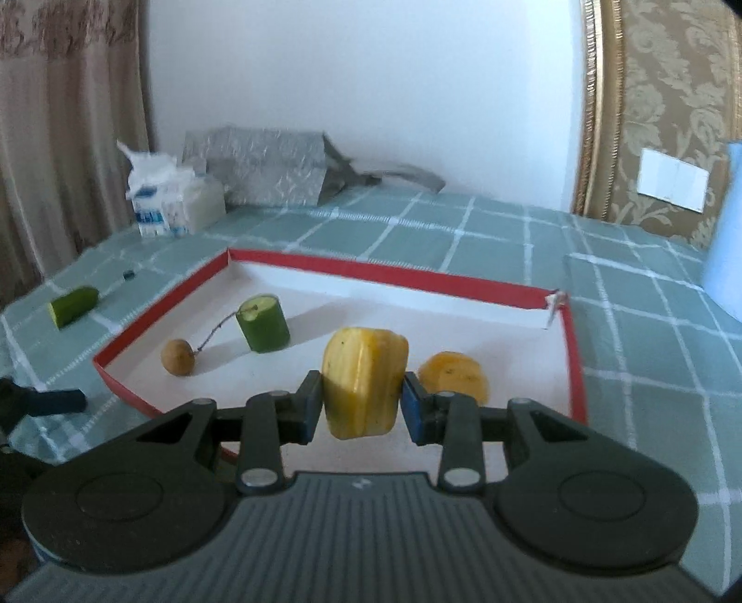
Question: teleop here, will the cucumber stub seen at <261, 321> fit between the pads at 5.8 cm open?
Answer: yes

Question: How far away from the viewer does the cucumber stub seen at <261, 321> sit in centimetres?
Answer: about 23.7 cm

